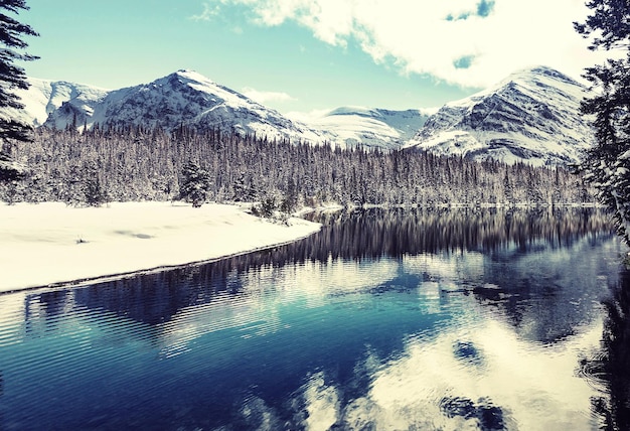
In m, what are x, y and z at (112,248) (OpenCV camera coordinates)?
(-19.88, 3.21, 38.47)

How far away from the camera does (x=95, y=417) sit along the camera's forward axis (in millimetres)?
12133

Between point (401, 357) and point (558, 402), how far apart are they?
5871 mm

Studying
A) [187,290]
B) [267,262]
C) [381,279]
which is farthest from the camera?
[267,262]

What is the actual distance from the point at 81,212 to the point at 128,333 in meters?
38.5

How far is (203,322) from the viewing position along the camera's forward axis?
21.5 meters

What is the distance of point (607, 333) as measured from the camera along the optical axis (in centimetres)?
1909

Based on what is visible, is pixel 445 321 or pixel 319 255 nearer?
pixel 445 321

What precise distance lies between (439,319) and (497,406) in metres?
9.99

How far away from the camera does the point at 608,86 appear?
79.6 ft

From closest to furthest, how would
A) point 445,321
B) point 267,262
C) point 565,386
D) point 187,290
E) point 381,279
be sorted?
point 565,386 → point 445,321 → point 187,290 → point 381,279 → point 267,262

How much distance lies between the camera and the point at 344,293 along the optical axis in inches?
1152

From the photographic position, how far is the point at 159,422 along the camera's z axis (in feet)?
38.9

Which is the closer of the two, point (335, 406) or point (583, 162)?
point (335, 406)

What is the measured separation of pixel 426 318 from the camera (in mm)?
22828

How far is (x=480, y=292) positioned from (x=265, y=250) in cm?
2792

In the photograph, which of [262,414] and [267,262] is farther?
[267,262]

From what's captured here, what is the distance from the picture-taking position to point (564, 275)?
35125 mm

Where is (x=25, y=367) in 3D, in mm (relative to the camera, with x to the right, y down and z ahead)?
(-11452, 5995, 15531)

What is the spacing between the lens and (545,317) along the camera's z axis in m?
22.5

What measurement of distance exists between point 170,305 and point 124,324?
376 cm

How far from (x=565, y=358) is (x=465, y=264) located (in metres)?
26.8

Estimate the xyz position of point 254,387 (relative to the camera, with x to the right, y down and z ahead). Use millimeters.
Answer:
(-2209, 6225, 14234)
